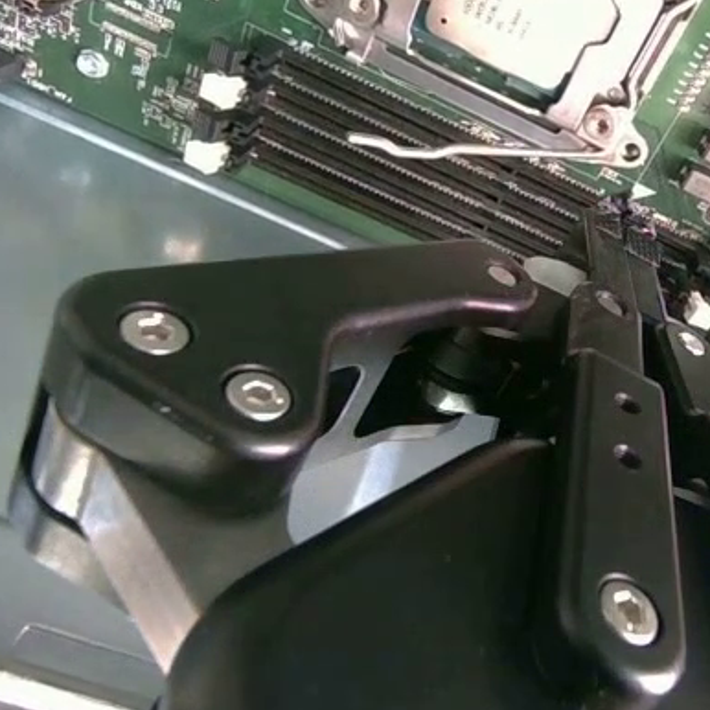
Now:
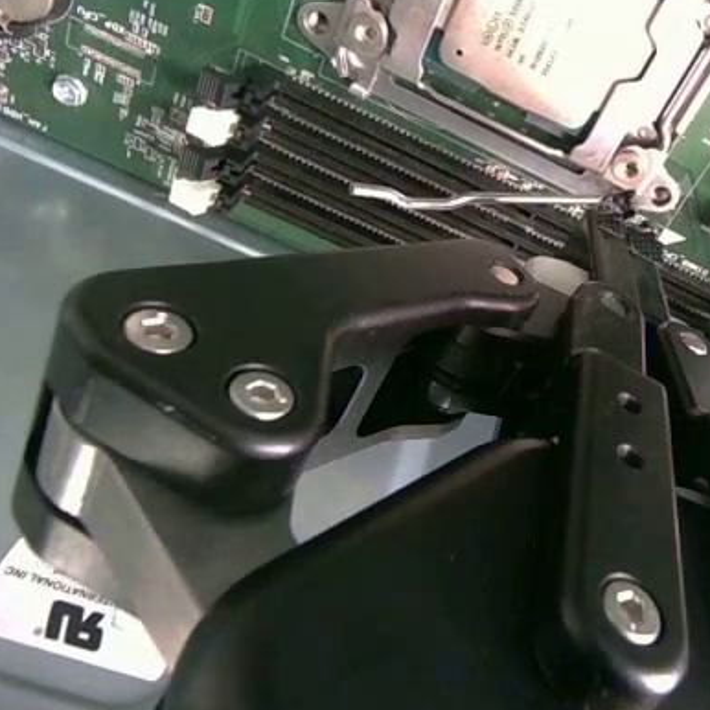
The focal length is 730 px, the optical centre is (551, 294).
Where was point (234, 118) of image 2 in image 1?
[242, 84]
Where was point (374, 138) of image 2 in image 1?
[368, 102]
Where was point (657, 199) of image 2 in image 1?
[627, 155]
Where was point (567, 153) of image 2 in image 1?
[544, 112]
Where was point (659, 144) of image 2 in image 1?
[626, 102]
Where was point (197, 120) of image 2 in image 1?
[209, 85]
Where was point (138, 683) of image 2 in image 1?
hidden
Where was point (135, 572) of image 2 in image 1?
on the gripper
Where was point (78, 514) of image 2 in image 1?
on the gripper
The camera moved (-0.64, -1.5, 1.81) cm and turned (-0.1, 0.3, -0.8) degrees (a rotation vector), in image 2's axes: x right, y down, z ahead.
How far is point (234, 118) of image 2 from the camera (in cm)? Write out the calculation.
Match in image 1: (242, 84)
Lens distortion: small
With the camera's turn undone = (242, 84) rotated by (0.1, -0.3, 0.8) degrees = (240, 78)
Parallax in y = 78 − 118 = -40 px
Pixels from centre = 78 − 294 = -216 px
Depth = (focal length × move down − pixels from centre × move ahead) ÷ parallax = (730 × (-1.5) − (-216) × 1.81) ÷ (-40) = (-1095 − (-390.96)) ÷ (-40) = -704.04 ÷ (-40) = 17.6 cm
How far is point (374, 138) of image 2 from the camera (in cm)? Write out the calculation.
Match in image 1: (368, 102)
Lens distortion: small
With the camera's turn undone = (368, 102) rotated by (0.1, -0.3, 0.8) degrees = (367, 98)
Parallax in y = 98 − 138 = -40 px
Pixels from centre = 98 − 294 = -196 px
Depth = (focal length × move down − pixels from centre × move ahead) ÷ parallax = (730 × (-1.5) − (-196) × 1.81) ÷ (-40) = (-1095 − (-354.76)) ÷ (-40) = -740.24 ÷ (-40) = 18.5 cm
